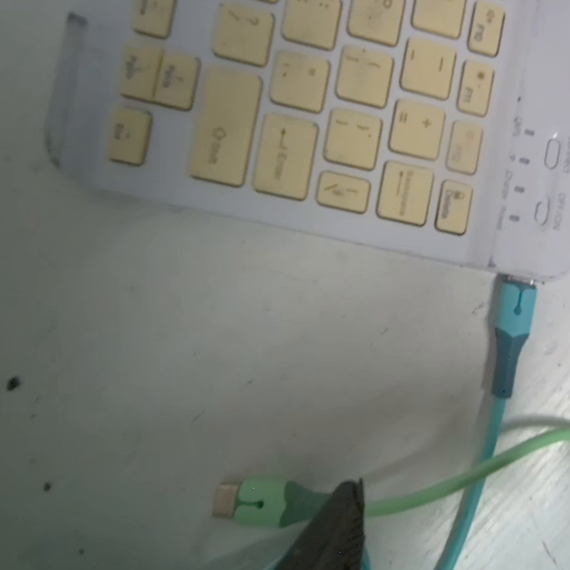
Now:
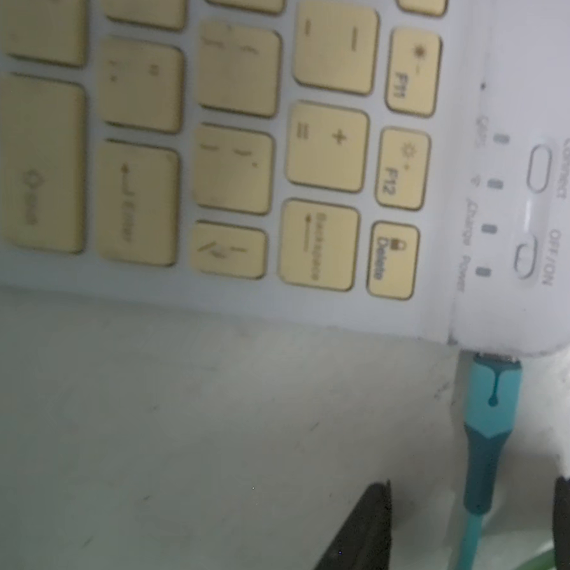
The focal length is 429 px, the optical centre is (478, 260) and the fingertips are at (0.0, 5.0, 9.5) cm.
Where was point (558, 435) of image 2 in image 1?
[560, 347]
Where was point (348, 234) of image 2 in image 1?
[425, 187]
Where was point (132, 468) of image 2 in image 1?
[243, 353]
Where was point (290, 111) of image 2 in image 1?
[395, 105]
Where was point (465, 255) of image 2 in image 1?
[503, 205]
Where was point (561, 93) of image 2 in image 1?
[567, 107]
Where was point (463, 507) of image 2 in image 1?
[491, 395]
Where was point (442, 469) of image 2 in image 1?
[475, 370]
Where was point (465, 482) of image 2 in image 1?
[493, 373]
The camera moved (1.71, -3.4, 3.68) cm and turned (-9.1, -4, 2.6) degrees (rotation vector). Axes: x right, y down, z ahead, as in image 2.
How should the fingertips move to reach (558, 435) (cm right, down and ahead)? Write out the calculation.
In image 1: (560, 347)
Lens distortion: small
Without the rotation = (560, 347) rotated by (9.1, 4, -2.6) degrees = (592, 274)
Shift in y = 274 − 435 = -161 px
Pixels from centre = 274 − 260 = 14 px
Depth = (focal length × move down − pixels from centre × move ahead) / shift = (429 × (-3.4) − 14 × 3.68) / (-161) = (-1458.6 − 51.52) / (-161) = -1510.12 / (-161) = 9.4 cm
Right of the camera ≈ 1.8 cm
Down from the camera ≈ 3.6 cm
Offset = (right, down, depth) − fingertips = (1.8, 3.6, 9.4) − (0.0, 5.0, 9.5) = (1.8, -1.4, -0.1) cm
Between the fingers? maybe
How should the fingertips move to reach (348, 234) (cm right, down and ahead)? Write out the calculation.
In image 1: (425, 187)
Lens distortion: small
Without the rotation = (425, 187) rotated by (9.1, 4, -2.6) degrees = (449, 117)
Shift in y = 117 − 234 = -117 px
Pixels from centre = 117 − 260 = -143 px
Depth = (focal length × move down − pixels from centre × move ahead) / shift = (429 × (-3.4) − (-143) × 3.68) / (-117) = (-1458.6 − (-526.24)) / (-117) = -932.36 / (-117) = 8.0 cm
Right of the camera = (x − centre x) × depth / focal length = (348 − 478) × 8.0 / 429 = -2.4 cm
Down from the camera = (y − centre y) × depth / focal length = (234 − 260) × 8.0 / 429 = -0.5 cm
Offset = (right, down, depth) − fingertips = (-2.4, -0.5, 8.0) − (0.0, 5.0, 9.5) = (-2.4, -5.5, -1.5) cm
Between the fingers? no
